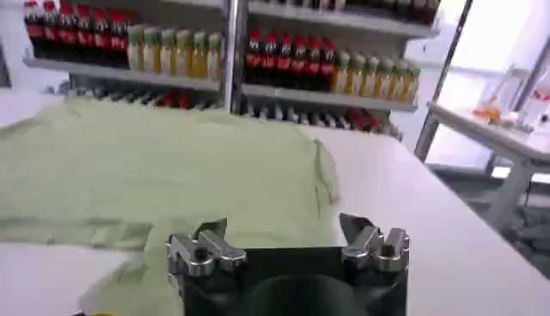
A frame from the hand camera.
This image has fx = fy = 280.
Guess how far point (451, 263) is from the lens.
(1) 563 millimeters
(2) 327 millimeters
(2)
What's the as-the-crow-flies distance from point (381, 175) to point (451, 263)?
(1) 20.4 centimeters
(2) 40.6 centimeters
(1)
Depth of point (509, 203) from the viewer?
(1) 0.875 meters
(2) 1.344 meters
(1)
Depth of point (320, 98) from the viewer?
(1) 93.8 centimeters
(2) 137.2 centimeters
(2)
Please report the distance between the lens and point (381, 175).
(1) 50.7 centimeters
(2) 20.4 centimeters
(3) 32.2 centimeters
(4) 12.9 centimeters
(1)
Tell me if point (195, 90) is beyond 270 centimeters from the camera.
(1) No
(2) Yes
(1)
